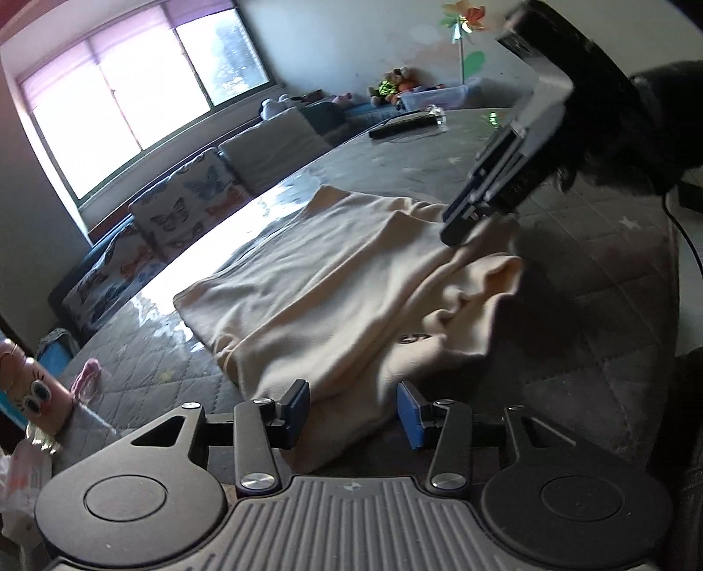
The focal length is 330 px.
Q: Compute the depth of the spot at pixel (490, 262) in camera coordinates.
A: around 21.5 cm
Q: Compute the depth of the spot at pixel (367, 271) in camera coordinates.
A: around 28.6 cm
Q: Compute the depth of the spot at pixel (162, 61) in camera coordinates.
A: around 182.0 cm
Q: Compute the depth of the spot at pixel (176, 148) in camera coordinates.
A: around 212.5 cm
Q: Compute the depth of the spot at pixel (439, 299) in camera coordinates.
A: around 22.3 cm
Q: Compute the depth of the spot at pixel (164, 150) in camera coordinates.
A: around 206.4 cm
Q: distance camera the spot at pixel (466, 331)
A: around 19.9 cm
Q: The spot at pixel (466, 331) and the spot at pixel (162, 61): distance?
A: around 318.4 cm
